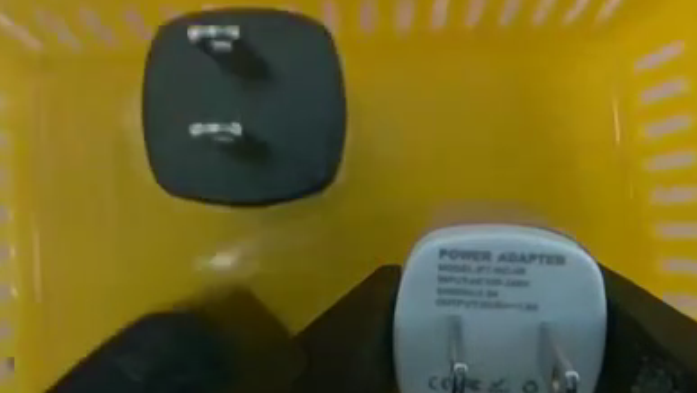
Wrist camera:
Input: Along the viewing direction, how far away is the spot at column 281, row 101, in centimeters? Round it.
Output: 9cm
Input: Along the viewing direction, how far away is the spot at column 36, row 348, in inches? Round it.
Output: 5in
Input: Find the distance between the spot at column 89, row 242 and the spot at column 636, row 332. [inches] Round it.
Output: 4in
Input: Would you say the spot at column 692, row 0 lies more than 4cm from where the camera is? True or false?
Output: true
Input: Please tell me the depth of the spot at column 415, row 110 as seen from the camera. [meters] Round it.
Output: 0.13m
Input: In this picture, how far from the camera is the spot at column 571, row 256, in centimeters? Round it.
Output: 8cm
